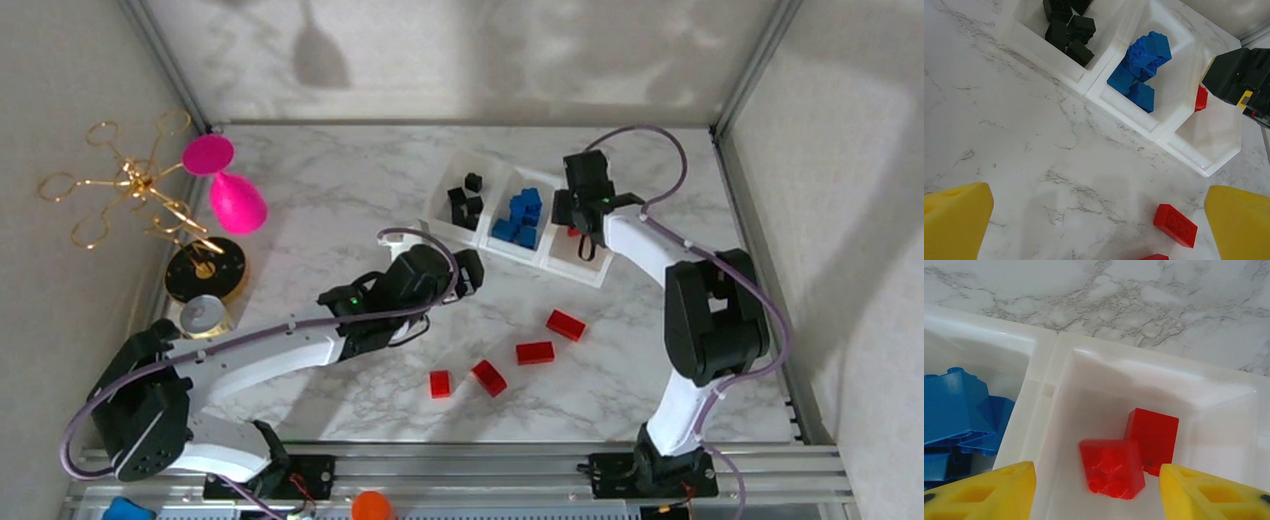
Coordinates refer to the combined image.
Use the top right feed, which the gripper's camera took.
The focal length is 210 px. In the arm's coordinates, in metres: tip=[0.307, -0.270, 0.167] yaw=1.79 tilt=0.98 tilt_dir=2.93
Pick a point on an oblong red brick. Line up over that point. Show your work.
Oblong red brick: at (1175, 224)
Where the gripper would land: (1020, 198)
Error right in the picture ≈ 0.202 m
Error up in the picture ≈ -0.030 m
Picture right, in the arm's axes = (cos(yaw), sin(yaw)) = (cos(1.79), sin(1.79)) = (-0.217, 0.976)
Picture up, in the arm's axes = (-sin(yaw), cos(yaw)) = (-0.976, -0.217)
Move = error right * picture right + error up * picture up = 0.202 * (-0.217, 0.976) + (-0.030) * (-0.976, -0.217) = (-0.015, 0.204) m
Target = tip + move = (0.307, -0.270) + (-0.015, 0.204) = (0.292, -0.066) m
Distance to move = sqrt((-0.015)^2 + 0.204^2) = 0.205 m
Lined up already (within 0.02 m)? 0.205 >= 0.02, so no
